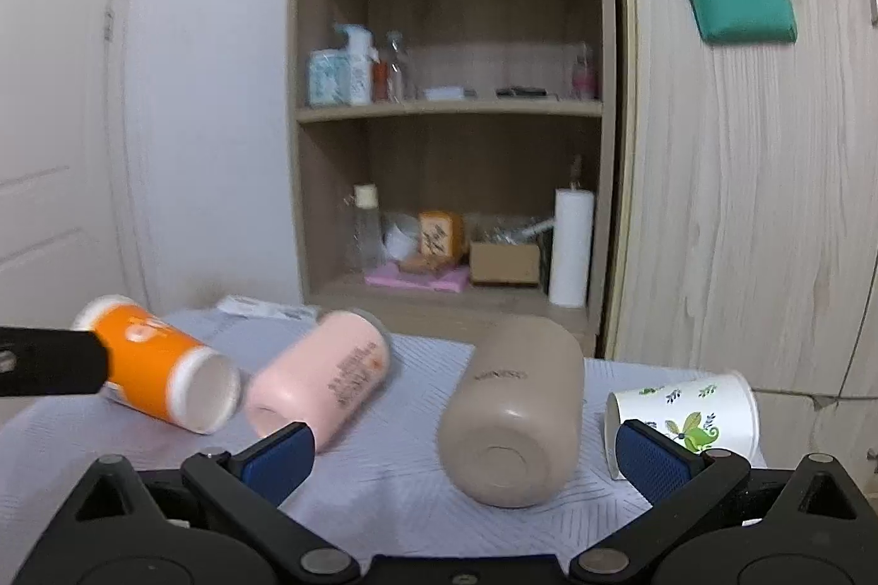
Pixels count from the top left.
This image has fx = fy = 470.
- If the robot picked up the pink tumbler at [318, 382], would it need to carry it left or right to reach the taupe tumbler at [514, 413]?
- Right
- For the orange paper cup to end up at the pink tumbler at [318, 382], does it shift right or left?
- Right
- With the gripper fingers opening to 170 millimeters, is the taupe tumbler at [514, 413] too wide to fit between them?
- No
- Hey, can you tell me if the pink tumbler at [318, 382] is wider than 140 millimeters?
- No
